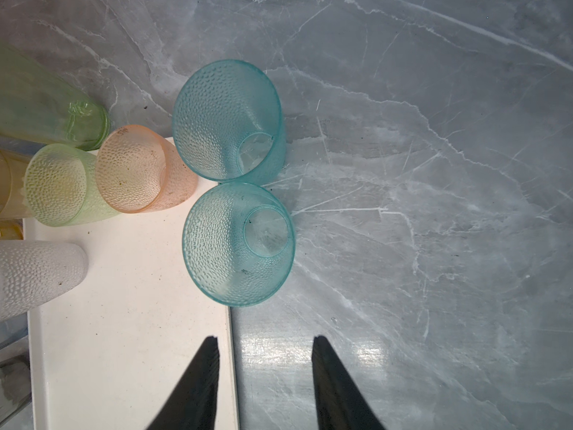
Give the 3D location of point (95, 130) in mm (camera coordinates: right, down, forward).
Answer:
(-234, -97, 282)

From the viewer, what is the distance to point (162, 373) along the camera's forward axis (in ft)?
0.948

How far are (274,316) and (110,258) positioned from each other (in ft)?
0.708

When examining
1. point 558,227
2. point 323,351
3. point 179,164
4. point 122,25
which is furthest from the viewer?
point 122,25

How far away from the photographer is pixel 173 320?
287 mm

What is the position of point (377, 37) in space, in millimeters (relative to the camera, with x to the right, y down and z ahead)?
(96, -178, 267)

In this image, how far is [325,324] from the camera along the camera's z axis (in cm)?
27.2

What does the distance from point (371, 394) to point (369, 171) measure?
217mm

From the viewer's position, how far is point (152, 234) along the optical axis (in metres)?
0.290

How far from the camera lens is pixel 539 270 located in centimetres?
25.2

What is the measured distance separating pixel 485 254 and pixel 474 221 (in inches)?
1.25

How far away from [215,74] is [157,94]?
0.547 ft

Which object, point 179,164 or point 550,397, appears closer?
point 179,164

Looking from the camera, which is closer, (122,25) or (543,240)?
(543,240)

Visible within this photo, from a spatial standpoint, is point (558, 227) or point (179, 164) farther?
point (558, 227)

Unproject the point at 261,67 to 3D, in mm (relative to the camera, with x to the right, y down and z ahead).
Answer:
(-30, -160, 279)

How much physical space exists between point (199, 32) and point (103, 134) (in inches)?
6.62

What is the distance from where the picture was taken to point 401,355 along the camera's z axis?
0.264m

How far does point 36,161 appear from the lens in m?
0.219

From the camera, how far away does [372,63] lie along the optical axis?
0.877 feet

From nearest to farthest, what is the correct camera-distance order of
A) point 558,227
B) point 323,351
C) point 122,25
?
point 323,351, point 558,227, point 122,25

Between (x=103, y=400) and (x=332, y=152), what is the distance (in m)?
0.397

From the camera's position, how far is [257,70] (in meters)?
0.162
